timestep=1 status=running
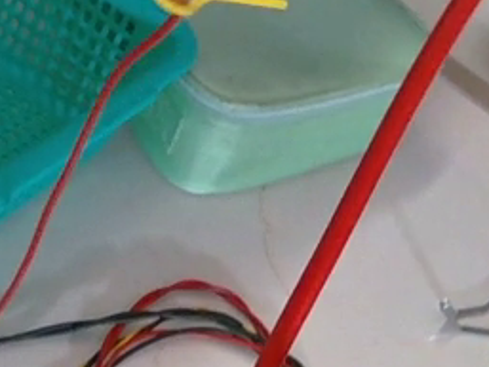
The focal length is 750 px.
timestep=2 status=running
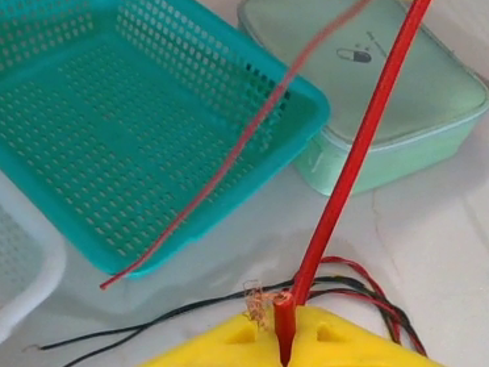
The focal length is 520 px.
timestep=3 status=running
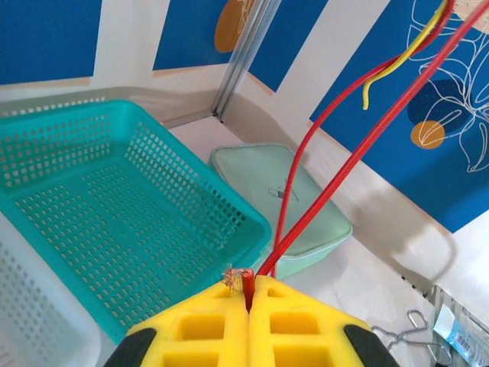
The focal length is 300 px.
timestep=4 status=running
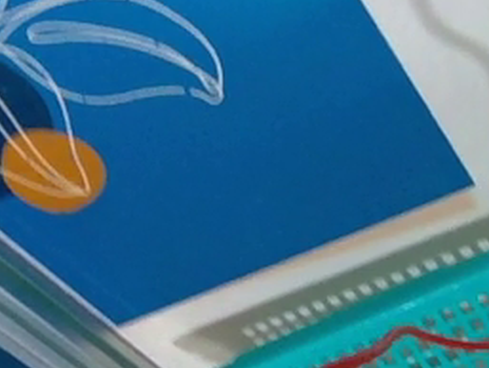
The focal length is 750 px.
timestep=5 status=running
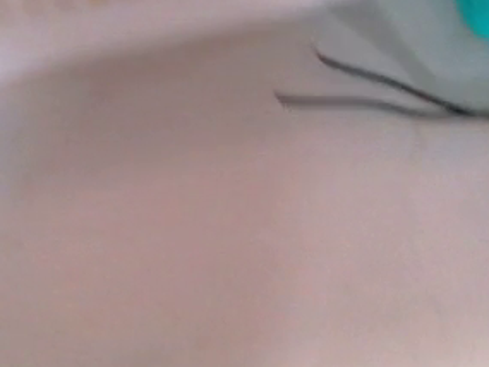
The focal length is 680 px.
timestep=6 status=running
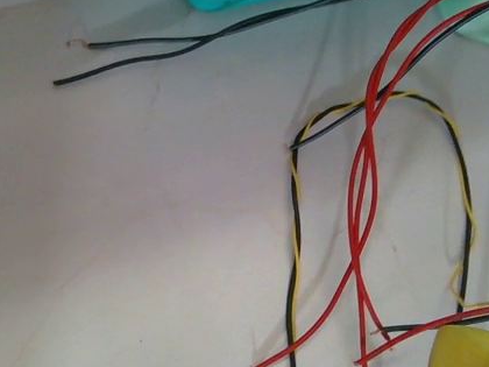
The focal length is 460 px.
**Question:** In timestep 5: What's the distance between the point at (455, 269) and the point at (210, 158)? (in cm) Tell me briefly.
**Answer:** Looks like 12.4 centimeters.

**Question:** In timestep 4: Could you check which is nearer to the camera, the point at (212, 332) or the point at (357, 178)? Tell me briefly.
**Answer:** It looks like the point at (357, 178) is nearer.

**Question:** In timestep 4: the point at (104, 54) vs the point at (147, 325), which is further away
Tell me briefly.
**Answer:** The point at (147, 325) is deeper.

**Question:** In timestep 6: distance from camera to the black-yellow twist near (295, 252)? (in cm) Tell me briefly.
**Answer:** About 28.8 centimeters.

